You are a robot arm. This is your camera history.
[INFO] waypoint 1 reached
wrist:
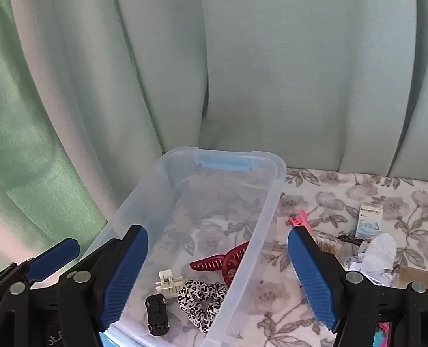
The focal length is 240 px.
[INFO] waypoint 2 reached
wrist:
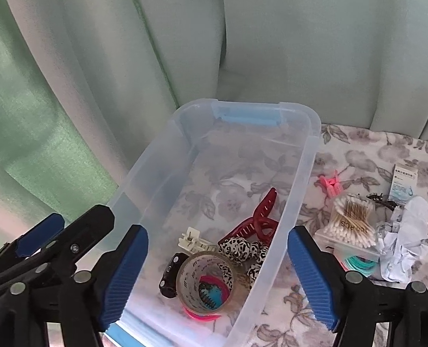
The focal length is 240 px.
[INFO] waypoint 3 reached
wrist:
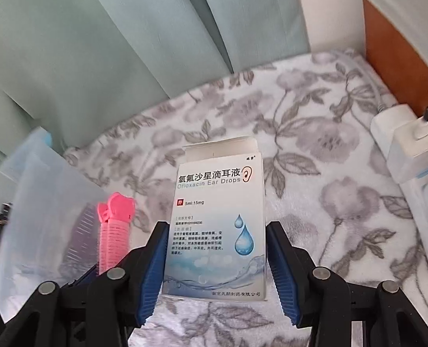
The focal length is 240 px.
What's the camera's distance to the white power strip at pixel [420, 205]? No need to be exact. About 152 millimeters.
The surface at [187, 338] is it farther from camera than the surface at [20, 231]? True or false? True.
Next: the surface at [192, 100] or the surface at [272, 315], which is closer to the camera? The surface at [272, 315].
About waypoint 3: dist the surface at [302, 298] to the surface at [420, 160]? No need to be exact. About 153 millimeters.
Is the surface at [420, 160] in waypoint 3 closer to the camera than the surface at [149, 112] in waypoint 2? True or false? True.
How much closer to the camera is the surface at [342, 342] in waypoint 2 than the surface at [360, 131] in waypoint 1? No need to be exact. 305 millimeters.
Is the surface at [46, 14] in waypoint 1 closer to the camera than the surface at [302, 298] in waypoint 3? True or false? False.
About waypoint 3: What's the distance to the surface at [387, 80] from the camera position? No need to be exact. About 237 millimeters.
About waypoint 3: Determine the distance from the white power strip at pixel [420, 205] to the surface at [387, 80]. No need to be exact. About 178 millimeters.
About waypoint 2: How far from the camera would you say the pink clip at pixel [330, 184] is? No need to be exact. About 353 millimeters.
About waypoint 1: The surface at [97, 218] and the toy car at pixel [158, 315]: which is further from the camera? The surface at [97, 218].
